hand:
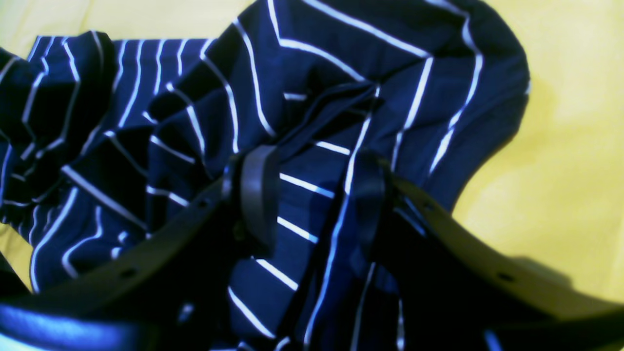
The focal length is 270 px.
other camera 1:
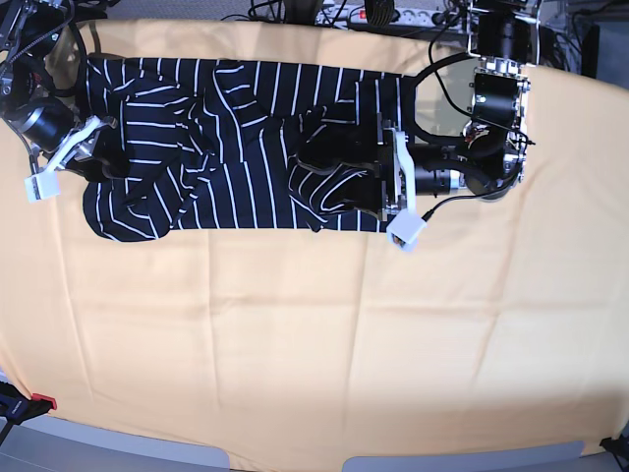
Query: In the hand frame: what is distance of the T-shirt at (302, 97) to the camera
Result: 13.6 centimetres
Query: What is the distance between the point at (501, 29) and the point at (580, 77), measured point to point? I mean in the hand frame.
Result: 4.7 centimetres
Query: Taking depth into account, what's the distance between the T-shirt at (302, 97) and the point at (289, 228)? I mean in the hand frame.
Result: 7.1 centimetres
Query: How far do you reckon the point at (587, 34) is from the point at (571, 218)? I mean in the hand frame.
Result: 9.1 centimetres
